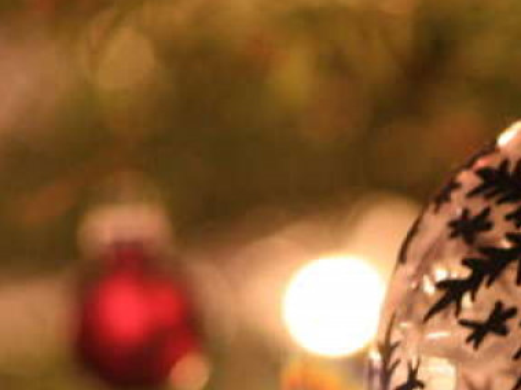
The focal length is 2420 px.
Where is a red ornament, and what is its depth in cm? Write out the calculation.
Location: (139, 323)
Endpoints: (107, 247), (165, 386)
Apparent size = sqrt((165 - 107)^2 + (386 - 247)^2) = 151 px
Actual size ≈ 3.5 cm
Distance = focal length * actual size / apparent size = 2420 * 3.5 / 151 = 56.1 cm
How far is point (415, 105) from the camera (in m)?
0.597
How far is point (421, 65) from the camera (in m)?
0.585
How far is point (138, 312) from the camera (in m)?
0.565
